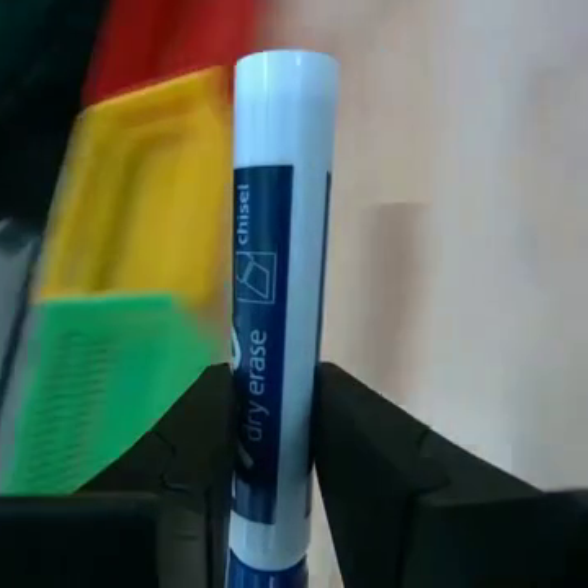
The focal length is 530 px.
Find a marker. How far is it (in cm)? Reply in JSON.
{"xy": [273, 311], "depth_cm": 8.5}
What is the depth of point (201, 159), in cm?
32.1
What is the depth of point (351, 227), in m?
0.306
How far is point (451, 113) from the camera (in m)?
0.293
